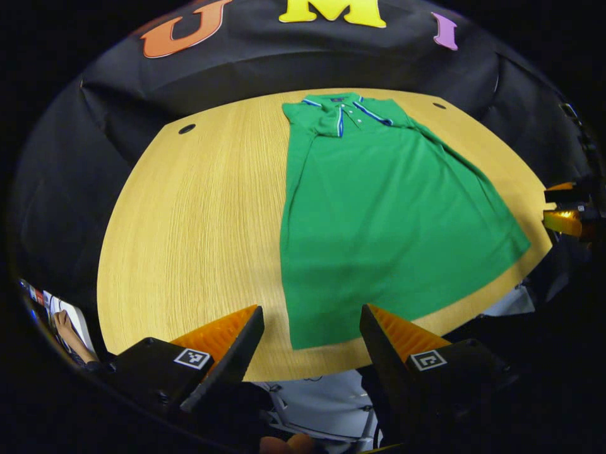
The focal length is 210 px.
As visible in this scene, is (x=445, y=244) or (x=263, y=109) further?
(x=263, y=109)

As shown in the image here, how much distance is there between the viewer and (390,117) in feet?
1.160

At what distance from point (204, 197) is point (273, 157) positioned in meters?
0.127

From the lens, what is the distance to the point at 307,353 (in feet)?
0.508

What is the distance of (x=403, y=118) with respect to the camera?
0.355m

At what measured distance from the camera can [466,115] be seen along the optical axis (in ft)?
1.435

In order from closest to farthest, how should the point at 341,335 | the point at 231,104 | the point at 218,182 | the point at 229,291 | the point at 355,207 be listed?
the point at 341,335
the point at 229,291
the point at 355,207
the point at 218,182
the point at 231,104

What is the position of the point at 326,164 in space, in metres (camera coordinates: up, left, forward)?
(0.103, -0.033, 0.281)

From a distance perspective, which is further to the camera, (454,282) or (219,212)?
(219,212)

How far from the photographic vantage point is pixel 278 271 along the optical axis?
20.3cm

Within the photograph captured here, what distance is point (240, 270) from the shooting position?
206 millimetres

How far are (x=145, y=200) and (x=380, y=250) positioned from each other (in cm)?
39.1

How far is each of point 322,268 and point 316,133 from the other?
0.276m

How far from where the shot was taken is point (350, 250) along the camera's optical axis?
0.207 m

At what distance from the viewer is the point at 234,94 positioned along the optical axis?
486 mm

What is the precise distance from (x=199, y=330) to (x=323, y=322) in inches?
4.51

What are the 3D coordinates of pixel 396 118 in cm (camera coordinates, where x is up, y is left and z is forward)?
(27.6, -20.3, 35.3)

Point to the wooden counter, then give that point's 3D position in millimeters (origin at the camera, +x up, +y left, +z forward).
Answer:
(193, 220), at (11, 149, 246)
